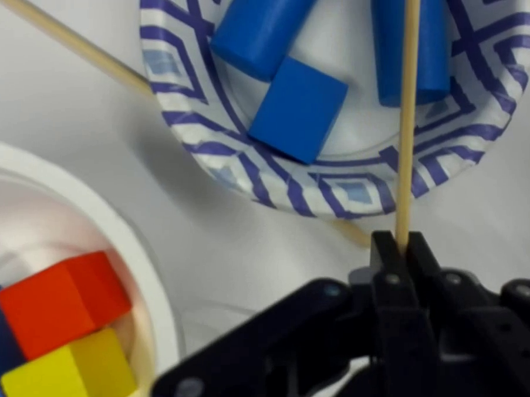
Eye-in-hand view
A gripper closing on the red block needs an opening of about 28mm.
From the patterned bowl near (339, 188) to the red block near (68, 301) it is 110mm.
The depth of the patterned bowl is 167mm.
